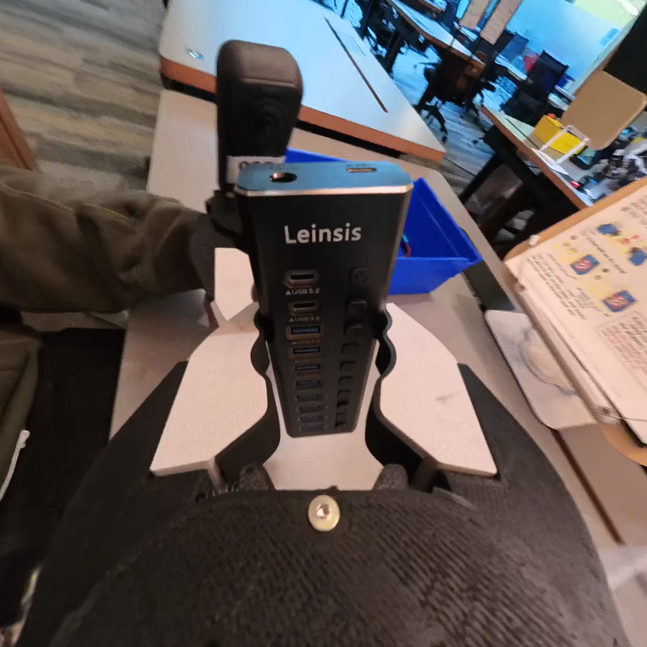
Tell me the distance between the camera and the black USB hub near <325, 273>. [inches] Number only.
3.7
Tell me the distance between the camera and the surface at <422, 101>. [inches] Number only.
108.4
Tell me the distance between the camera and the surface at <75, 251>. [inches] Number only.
9.6
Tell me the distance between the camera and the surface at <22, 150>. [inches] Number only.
25.9
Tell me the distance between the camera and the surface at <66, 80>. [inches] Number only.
61.3
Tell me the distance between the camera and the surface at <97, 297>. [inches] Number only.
10.7
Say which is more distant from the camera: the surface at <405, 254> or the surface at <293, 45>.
surface at <293, 45>
